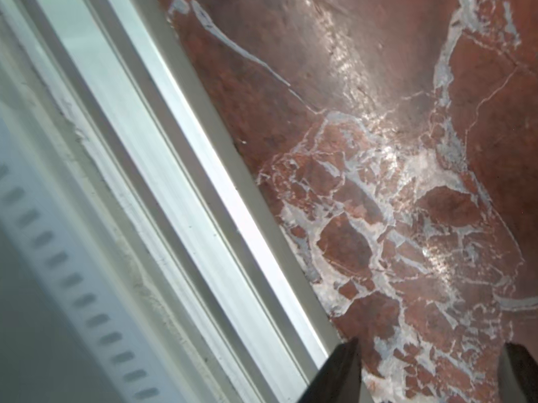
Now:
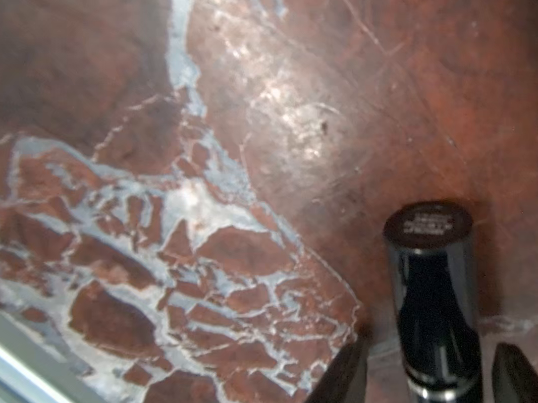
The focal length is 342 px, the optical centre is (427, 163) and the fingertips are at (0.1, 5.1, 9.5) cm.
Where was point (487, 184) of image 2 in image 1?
out of view
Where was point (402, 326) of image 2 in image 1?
out of view
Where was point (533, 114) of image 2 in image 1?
out of view
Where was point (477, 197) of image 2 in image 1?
out of view
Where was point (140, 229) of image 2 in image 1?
[384, 181]
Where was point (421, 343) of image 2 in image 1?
out of view
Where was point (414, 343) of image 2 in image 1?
out of view
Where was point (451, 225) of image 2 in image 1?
out of view
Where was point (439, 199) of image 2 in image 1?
out of view
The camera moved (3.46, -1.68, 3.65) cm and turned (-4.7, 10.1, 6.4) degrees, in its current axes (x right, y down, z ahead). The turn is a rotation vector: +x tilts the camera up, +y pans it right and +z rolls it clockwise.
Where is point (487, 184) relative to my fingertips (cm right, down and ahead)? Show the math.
Match in image 1: out of view, so can't triangulate
Depth ~ 8.5 cm
Right of the camera = (x - centre x) * depth / focal length = (487 - 427) * 8.5 / 342 = 1.5 cm
Down from the camera = (y - centre y) * depth / focal length = (184 - 163) * 8.5 / 342 = 0.5 cm
Offset = (right, down, depth) - fingertips = (1.5, 0.5, 8.5) - (0.1, 5.1, 9.5) = (1.4, -4.6, -1.0) cm
Between the fingers? no
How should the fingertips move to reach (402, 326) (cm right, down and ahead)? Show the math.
Match in image 1: out of view, so can't triangulate
Depth ~ 8.0 cm
Right of the camera ~ -0.6 cm
Down from the camera ~ 3.5 cm
Offset = (right, down, depth) - fingertips = (-0.6, 3.5, 8.0) - (0.1, 5.1, 9.5) = (-0.7, -1.6, -1.5) cm
Between the fingers? no
